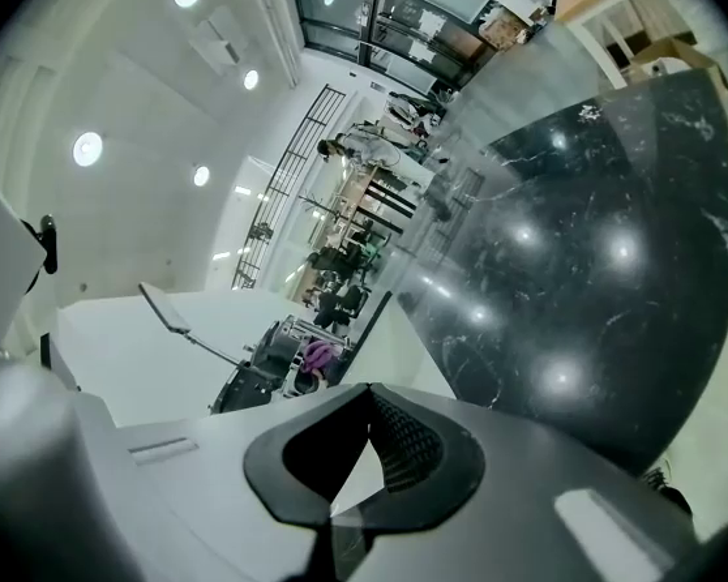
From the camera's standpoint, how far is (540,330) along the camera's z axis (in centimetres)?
9.0

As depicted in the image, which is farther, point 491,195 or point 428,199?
point 428,199

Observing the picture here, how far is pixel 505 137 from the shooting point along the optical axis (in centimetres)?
18.2

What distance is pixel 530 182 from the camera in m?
0.129

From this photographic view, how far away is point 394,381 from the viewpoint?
245mm

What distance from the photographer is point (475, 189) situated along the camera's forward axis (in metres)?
0.220

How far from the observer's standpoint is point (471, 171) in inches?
9.76

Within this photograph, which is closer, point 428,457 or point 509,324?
point 428,457

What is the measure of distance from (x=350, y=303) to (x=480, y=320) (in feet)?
6.834

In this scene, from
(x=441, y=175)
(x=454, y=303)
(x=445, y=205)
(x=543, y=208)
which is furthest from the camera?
(x=441, y=175)

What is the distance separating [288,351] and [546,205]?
7.209 feet

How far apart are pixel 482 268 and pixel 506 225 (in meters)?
0.044

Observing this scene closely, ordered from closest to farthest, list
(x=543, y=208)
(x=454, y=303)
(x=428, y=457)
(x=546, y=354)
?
(x=428, y=457) → (x=546, y=354) → (x=543, y=208) → (x=454, y=303)

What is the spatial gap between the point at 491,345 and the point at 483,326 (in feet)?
0.058

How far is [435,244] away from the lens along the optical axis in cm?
28.0

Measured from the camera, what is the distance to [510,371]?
98 millimetres

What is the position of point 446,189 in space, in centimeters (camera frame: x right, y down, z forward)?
(14.8, -18.1, 31.7)

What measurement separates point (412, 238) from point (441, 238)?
0.135 meters

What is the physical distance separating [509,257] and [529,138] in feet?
0.481

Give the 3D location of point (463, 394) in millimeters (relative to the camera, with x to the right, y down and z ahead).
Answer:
(70, 74, 122)

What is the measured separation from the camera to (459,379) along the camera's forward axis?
13.3 centimetres

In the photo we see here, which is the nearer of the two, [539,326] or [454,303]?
[539,326]

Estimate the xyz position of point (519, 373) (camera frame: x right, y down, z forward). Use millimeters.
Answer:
(90, 48, 92)
